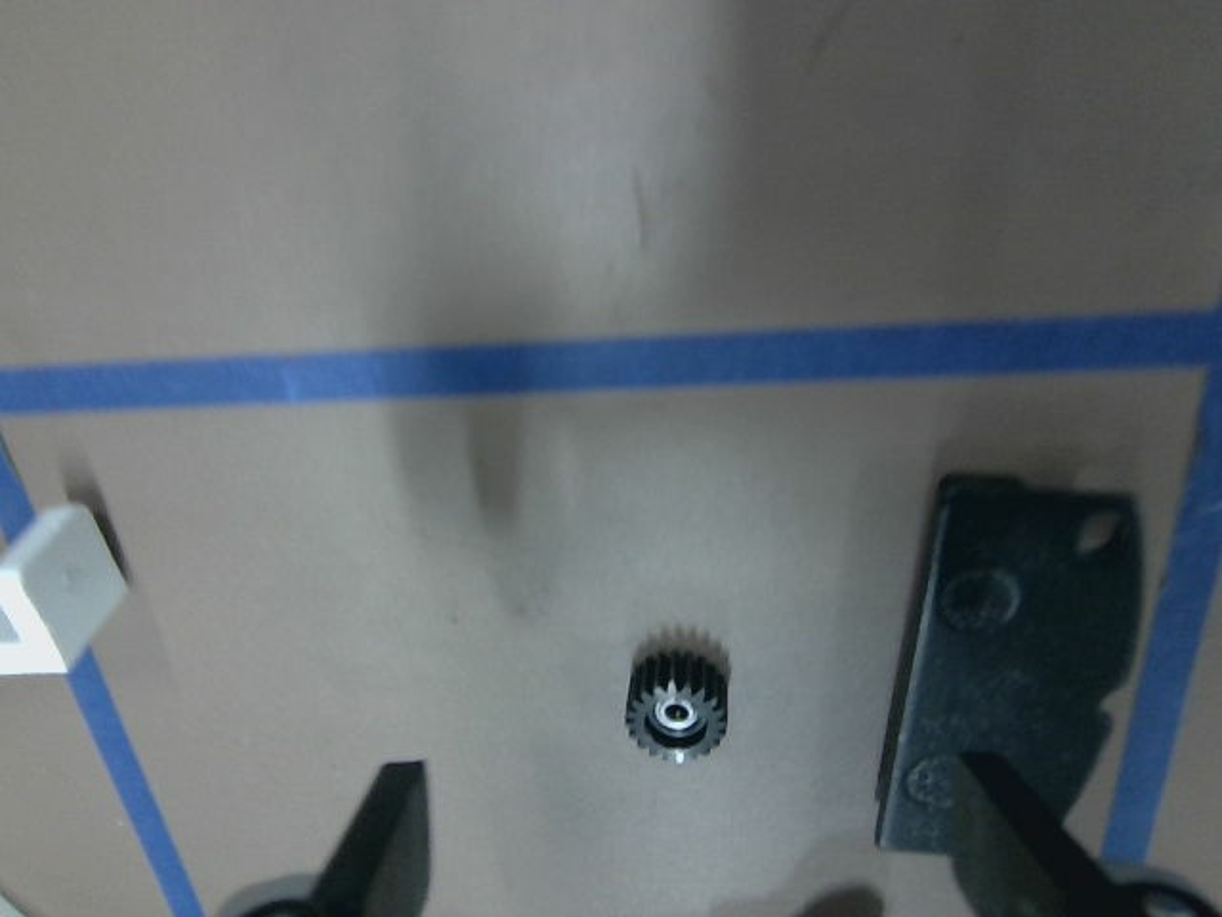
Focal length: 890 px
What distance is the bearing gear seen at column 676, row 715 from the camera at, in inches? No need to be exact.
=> ~7 in.
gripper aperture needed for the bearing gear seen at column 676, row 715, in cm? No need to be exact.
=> ~2 cm.
